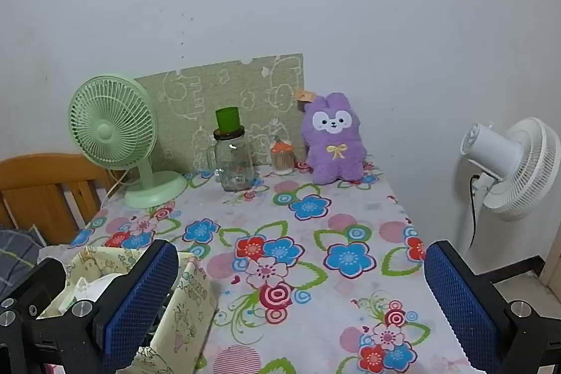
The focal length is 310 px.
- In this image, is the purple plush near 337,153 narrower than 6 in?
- Yes.
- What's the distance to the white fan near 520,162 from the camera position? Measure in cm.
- It's about 62.9 cm away.
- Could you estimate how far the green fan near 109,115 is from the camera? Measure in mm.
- I'd say 529 mm.
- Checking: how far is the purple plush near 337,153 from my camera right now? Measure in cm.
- It's roughly 67.5 cm from the lens.
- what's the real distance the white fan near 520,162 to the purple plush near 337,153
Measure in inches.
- It's about 18.7 in.
